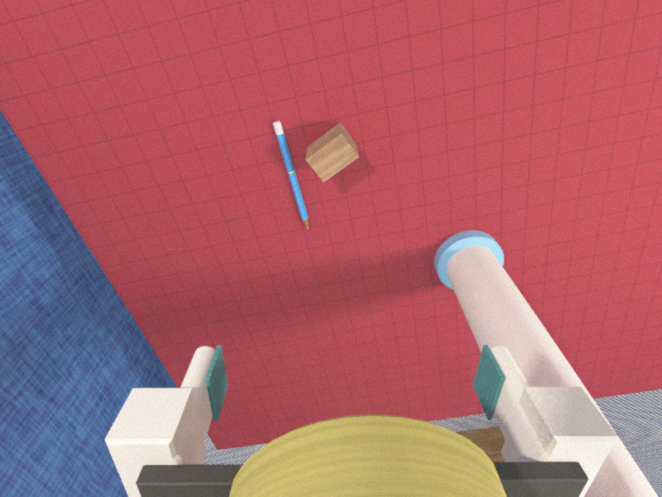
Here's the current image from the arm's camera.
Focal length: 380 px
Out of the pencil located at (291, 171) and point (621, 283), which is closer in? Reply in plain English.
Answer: Between point (621, 283) and the pencil located at (291, 171), the nearer to the camera turns out to be the pencil located at (291, 171).
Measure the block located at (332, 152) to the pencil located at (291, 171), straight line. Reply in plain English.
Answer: A string stretched from the block located at (332, 152) to the pencil located at (291, 171) would measure 7 centimetres.
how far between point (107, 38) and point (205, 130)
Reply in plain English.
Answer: Measured in 3D, the distance from point (107, 38) to point (205, 130) is 13 centimetres.
